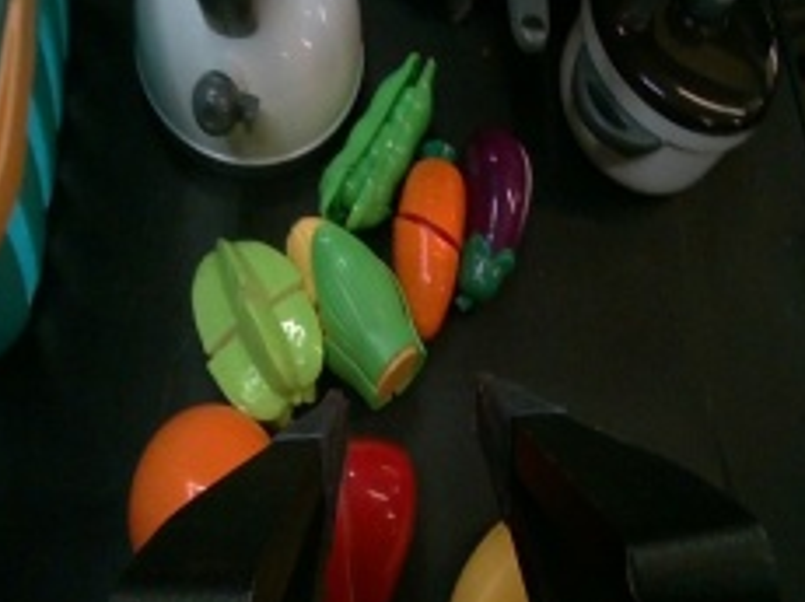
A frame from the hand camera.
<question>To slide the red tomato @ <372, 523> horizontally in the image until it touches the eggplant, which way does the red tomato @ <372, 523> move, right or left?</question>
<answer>right</answer>
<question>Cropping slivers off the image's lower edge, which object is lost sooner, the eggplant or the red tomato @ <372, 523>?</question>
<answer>the red tomato</answer>
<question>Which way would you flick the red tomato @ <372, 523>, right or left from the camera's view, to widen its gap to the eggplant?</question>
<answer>left</answer>
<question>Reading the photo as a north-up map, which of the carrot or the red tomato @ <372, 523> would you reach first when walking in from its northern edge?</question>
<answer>the carrot</answer>
